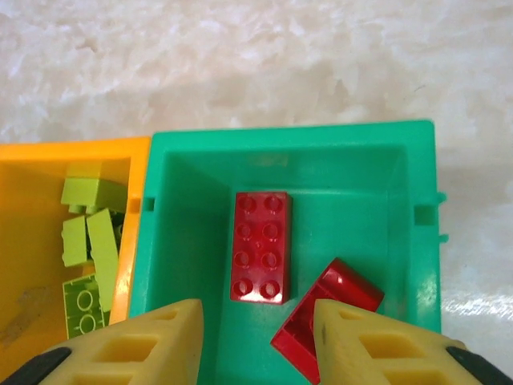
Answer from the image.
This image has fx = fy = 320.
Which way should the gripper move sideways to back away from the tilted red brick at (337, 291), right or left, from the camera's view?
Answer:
left
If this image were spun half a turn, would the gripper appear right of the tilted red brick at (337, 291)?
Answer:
yes
